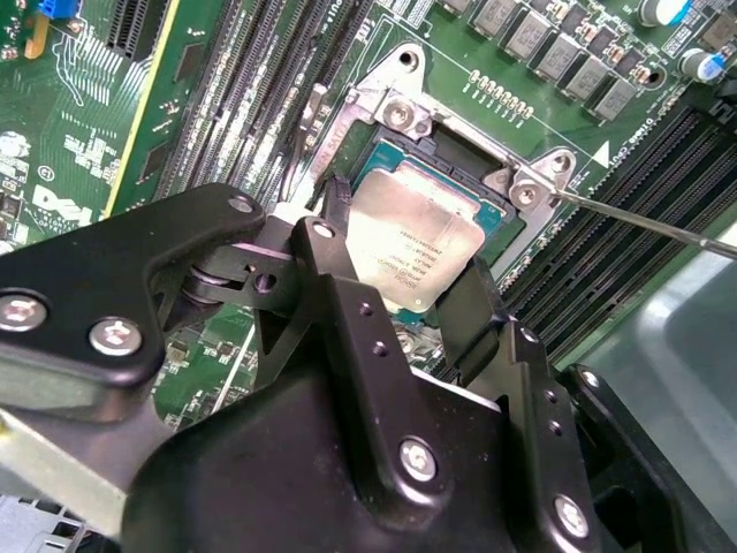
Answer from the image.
Q: What's the depth of point 661,100 in this frame? In cm, please.
A: 13.0 cm.
Q: Camera distance of point 232,438? In cm, please.
A: 6.0 cm.
Q: Farther one, point 683,482 or the cpu at 417,236?
A: The cpu at 417,236.
Q: How far off is the socket at 455,151 from whoever took this picture? In cm, please.
A: 13.9 cm.
Q: Which sits in front relative to the camera, point 123,317 or point 631,160?
A: Point 123,317.
